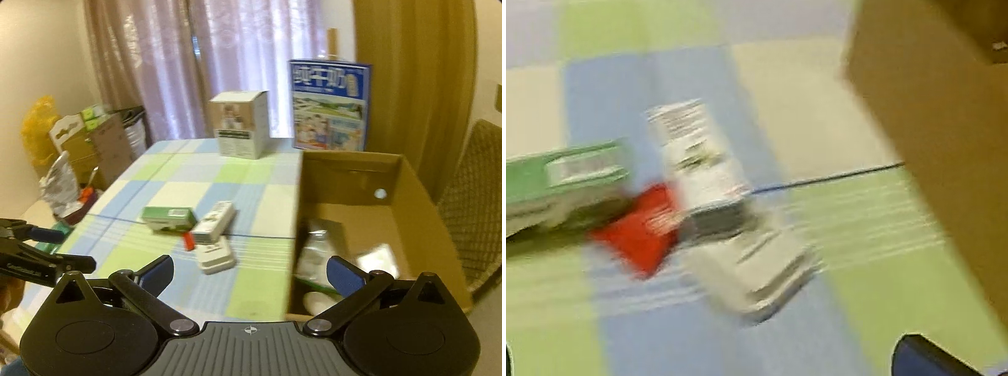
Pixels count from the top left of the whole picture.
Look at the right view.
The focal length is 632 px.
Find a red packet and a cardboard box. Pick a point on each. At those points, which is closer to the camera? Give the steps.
Red packet: at (648, 231), depth ≈ 38.3 cm
Cardboard box: at (993, 151), depth ≈ 34.4 cm
Comparison: 34.4 < 38.3
Closer to the camera: cardboard box
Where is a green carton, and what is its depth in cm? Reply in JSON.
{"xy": [529, 192], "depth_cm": 34.9}
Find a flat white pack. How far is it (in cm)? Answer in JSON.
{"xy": [757, 272], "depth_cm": 35.2}
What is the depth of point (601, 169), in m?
0.364
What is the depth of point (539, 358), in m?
0.333
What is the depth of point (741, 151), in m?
0.460
